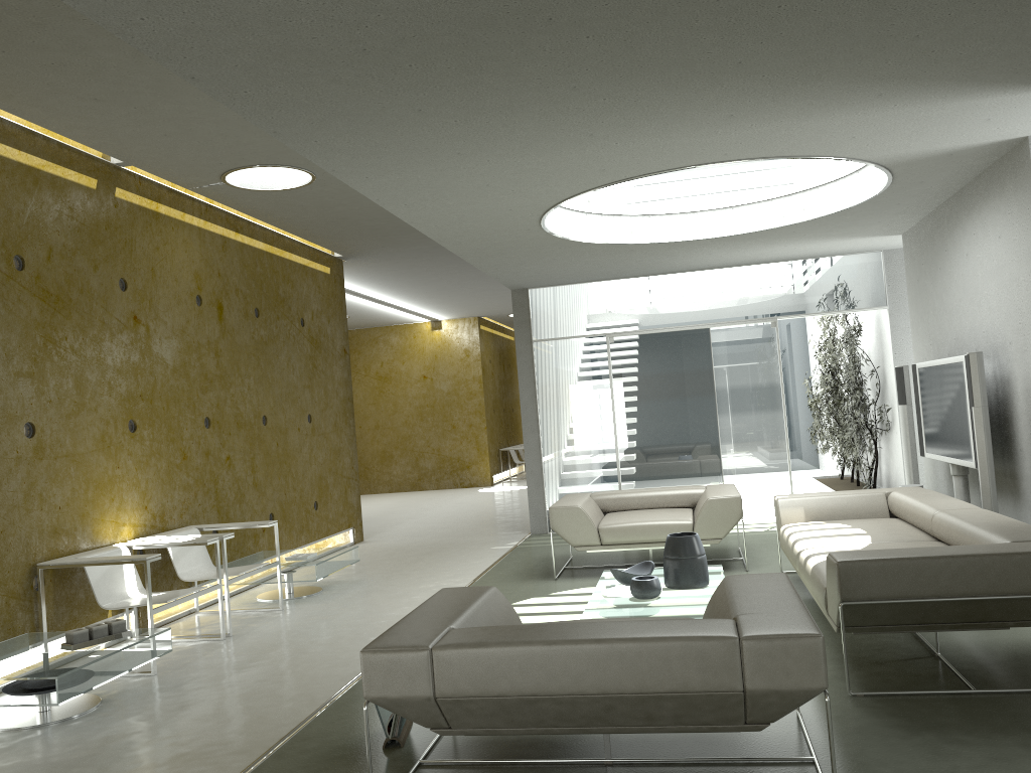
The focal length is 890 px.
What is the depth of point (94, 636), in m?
4.61
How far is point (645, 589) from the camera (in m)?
5.08
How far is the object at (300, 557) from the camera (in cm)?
716.4
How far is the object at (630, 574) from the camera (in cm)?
553.0
